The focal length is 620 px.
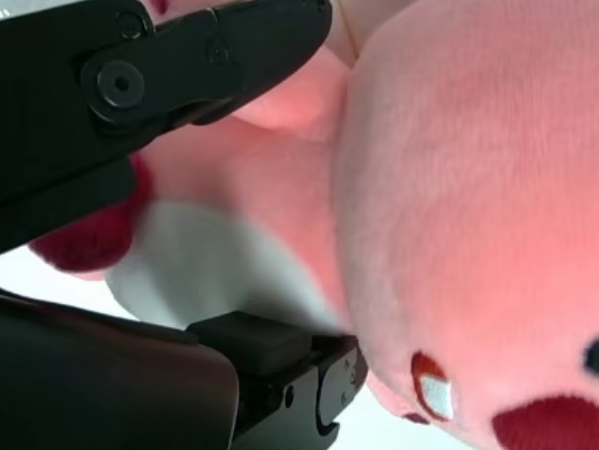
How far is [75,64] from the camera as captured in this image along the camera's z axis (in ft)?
0.257

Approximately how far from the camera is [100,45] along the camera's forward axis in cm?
8.1

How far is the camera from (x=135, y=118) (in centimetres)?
8.2

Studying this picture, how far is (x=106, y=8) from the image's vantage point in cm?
8.2

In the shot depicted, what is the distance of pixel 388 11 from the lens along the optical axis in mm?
158

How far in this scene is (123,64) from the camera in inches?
3.19
